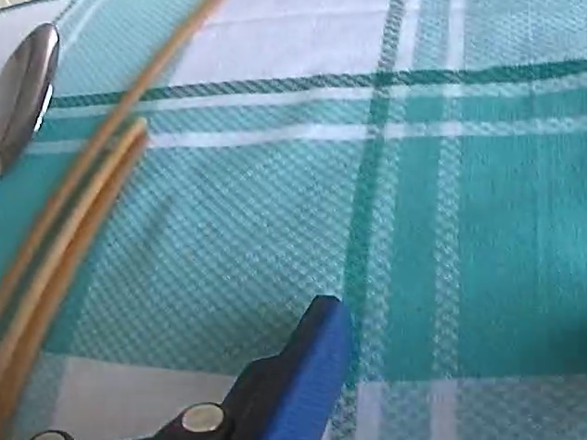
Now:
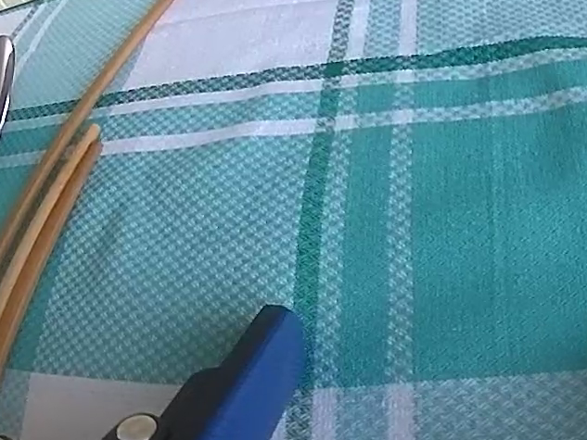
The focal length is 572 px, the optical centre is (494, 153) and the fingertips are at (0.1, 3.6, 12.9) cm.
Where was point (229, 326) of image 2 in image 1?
[277, 320]
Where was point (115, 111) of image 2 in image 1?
[162, 106]
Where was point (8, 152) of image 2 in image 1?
[48, 138]
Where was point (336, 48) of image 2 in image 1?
[385, 59]
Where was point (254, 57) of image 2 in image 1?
[304, 62]
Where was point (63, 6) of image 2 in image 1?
out of view
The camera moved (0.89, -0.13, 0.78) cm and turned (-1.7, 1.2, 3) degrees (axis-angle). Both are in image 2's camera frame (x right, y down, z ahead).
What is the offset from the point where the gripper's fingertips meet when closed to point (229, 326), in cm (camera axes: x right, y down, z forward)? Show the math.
Match in image 1: (277, 320)
Lens distortion: too large to triangulate
Depth ≈ 11.7 cm
Right of the camera ≈ -6.1 cm
Down from the camera ≈ 4.0 cm
From the fingertips = (right, down, depth) - fingertips = (-6.1, 4.0, 11.7) - (0.1, 3.6, 12.9) = (-6.2, 0.4, -1.2) cm
Is that point where the fingertips would close? no
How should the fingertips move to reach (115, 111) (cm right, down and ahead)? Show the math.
Match in image 1: (162, 106)
Lens distortion: too large to triangulate
Depth ≈ 15.9 cm
Right of the camera ≈ -12.6 cm
Down from the camera ≈ -1.4 cm
From the fingertips = (right, down, depth) - fingertips = (-12.6, -1.4, 15.9) - (0.1, 3.6, 12.9) = (-12.7, -5.0, 3.0) cm
Is that point where the fingertips would close? no
